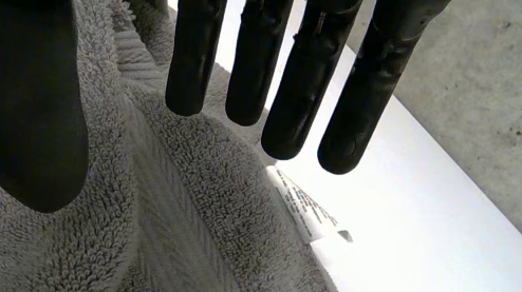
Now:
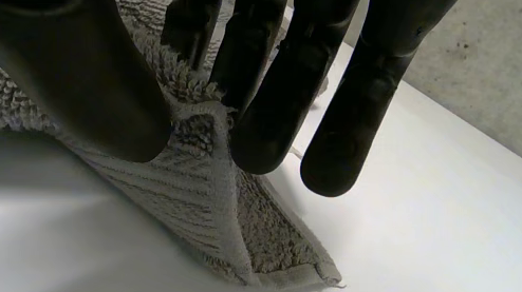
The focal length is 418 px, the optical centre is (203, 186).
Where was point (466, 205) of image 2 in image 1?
out of view
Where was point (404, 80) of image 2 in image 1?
[445, 150]
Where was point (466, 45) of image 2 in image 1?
[519, 132]
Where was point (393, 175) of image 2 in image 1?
out of view
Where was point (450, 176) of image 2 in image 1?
out of view
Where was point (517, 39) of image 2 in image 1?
out of view
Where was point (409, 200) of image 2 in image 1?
out of view
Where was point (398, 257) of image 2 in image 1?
out of view
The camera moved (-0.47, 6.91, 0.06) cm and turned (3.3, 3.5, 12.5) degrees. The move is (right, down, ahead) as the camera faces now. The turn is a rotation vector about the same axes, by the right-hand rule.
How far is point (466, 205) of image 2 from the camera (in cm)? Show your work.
Match in image 1: out of view, so can't triangulate
Estimated depth ~ 29.5 cm
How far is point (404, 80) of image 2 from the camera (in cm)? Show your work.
Match in image 1: (445, 150)
Lens distortion: small
Corrected for the turn = (445, 150) rotated by (-3.3, -3.5, -12.5) degrees = (400, 128)
Shift in y = 128 - 80 = 48 px
Pixels from centre = 128 - 186 = -58 px
Depth = (focal length * move down - pixels from centre * move ahead) / shift = (418 * 6.91 - (-58) * 0.06) / 48 = (2888.38 - (-3.48)) / 48 = 2891.86 / 48 = 60.2 cm
